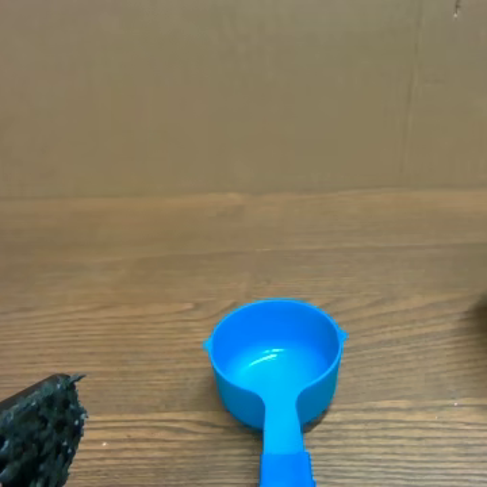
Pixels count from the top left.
The Euclidean distance from the gripper fingertips to the small smooth blue plastic scoop at column 275, row 344 is 24 centimeters.
